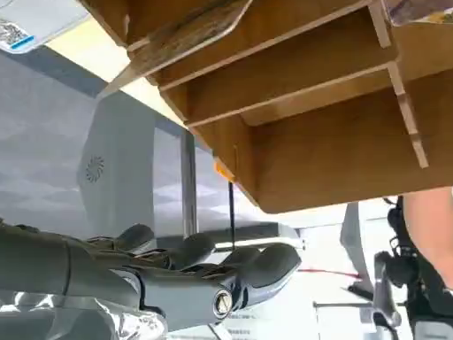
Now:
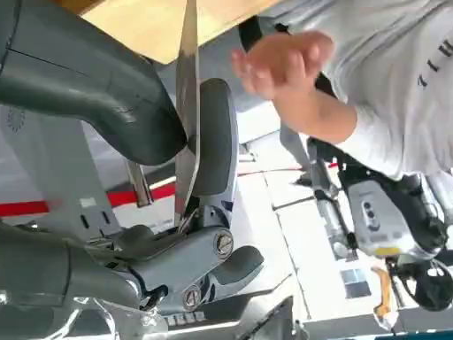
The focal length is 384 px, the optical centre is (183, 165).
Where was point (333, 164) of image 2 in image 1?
[402, 290]
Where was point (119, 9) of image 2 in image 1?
hidden
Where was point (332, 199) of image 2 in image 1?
[392, 328]
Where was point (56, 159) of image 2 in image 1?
[122, 219]
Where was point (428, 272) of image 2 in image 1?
out of view
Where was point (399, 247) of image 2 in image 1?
out of view
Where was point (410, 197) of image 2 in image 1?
out of view
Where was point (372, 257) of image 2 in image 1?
out of view
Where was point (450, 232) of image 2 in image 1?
out of view
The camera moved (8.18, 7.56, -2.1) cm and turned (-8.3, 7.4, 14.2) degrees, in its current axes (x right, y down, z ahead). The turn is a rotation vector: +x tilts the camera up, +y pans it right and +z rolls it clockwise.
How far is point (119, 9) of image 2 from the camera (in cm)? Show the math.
Match in image 1: hidden, so can't triangulate
Estimated depth: about 47.9 cm
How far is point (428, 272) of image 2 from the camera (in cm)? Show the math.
Match in image 1: out of view, so can't triangulate
Estimated depth: about 167.4 cm
